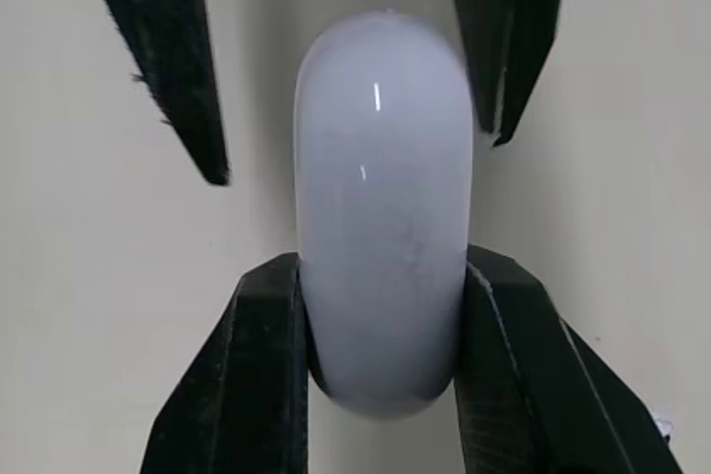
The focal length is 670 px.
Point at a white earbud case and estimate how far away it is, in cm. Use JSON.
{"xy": [385, 219], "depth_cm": 7.3}
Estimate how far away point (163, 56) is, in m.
0.084
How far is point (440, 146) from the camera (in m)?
0.074
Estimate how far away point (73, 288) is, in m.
0.172
